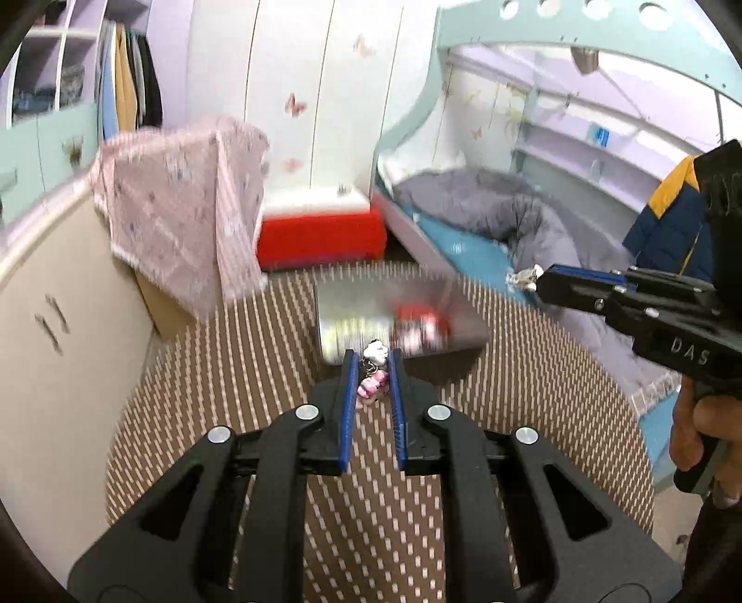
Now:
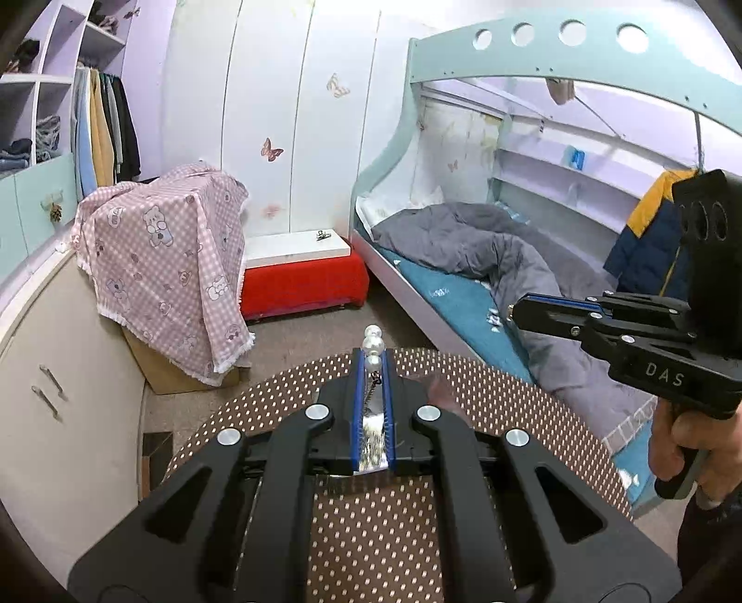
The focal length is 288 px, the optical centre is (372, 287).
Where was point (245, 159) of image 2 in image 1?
[268, 113]
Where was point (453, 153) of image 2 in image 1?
[478, 121]
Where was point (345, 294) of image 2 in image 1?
[362, 247]
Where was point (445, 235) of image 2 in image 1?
[466, 196]
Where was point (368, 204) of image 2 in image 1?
[390, 163]
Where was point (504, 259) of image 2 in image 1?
[523, 220]
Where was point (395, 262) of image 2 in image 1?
[414, 218]
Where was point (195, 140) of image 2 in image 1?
[218, 93]
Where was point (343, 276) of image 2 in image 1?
[361, 230]
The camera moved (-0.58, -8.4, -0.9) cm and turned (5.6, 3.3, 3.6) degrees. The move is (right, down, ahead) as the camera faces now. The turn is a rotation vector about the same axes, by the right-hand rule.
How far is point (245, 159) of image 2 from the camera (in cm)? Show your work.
Match in image 1: (268, 113)
Lens distortion: too large to triangulate
Depth ≈ 129.4 cm
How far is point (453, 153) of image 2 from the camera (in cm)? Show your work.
Match in image 1: (478, 121)
Lens distortion: too large to triangulate
Depth ≈ 177.0 cm
